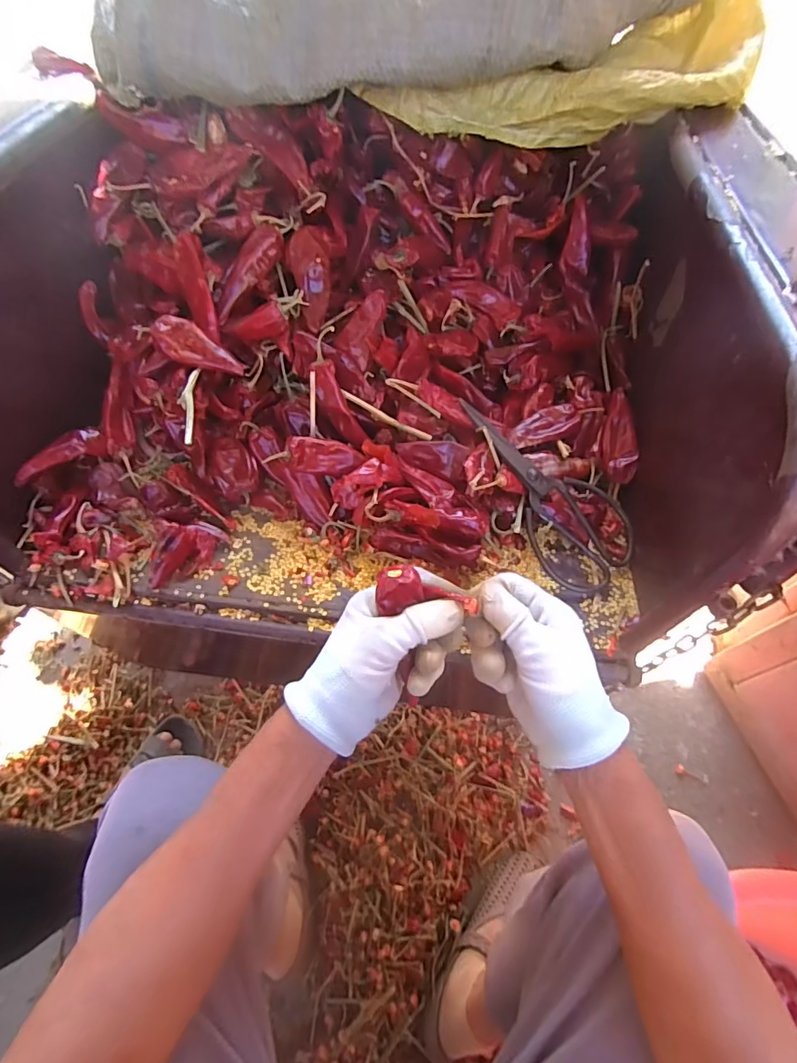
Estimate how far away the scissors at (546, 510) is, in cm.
42.6
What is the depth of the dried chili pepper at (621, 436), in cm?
44.9
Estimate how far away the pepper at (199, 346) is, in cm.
41.8
